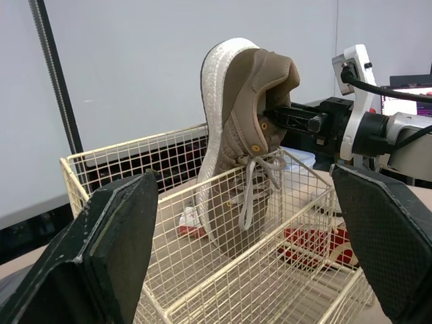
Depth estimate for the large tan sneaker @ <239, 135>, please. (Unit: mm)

255

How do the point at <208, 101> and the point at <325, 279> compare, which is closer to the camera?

point at <208, 101>

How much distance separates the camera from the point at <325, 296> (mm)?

341

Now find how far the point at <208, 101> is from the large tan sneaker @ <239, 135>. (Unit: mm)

48

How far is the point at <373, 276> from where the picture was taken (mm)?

75

